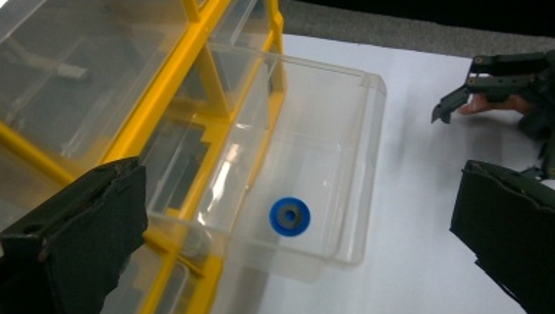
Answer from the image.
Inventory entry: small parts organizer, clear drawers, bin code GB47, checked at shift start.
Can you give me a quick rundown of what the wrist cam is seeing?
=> A yellow-framed organizer with clear plastic drawers sits on a white surface, and one drawer is pulled out with a small round part inside. Dark gripper fingers show at the left and right edges. Another dark mechanical device with a hand partly visible is at the upper right.
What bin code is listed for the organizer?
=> The listed bin code is GB47.
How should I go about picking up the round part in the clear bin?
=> Reach in from above, grip its outer edge gently.
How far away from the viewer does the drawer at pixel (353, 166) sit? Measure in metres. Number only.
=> 0.164
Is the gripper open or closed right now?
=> It's open, with a wide gap between the two fingers.
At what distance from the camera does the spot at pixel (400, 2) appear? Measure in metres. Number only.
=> 1.318
